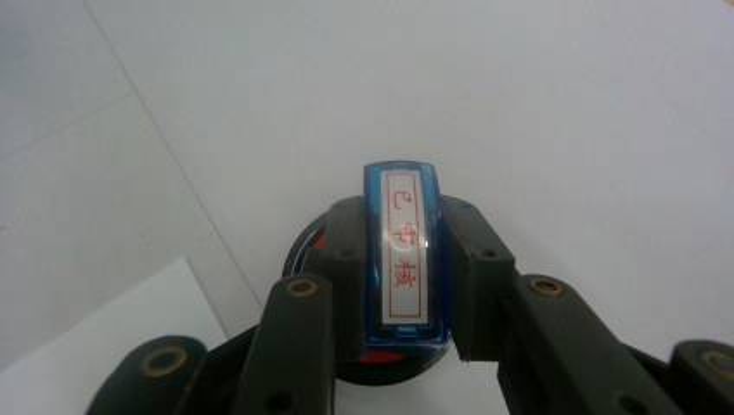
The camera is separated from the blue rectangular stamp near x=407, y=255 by 3.5 in.
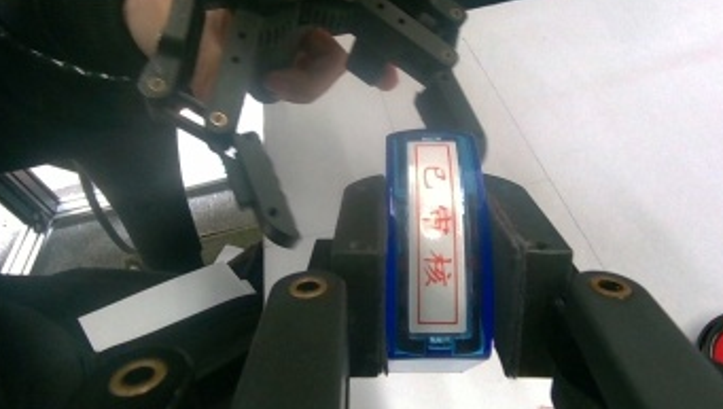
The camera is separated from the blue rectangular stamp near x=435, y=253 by 3.5 in.
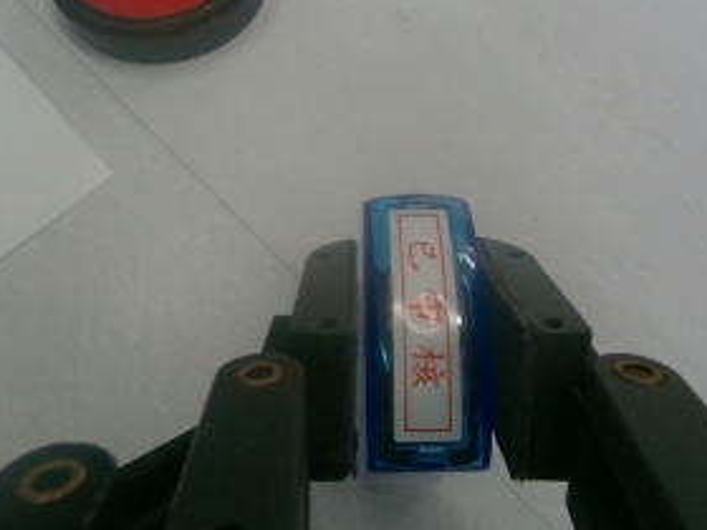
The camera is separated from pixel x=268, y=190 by 6.3 in.
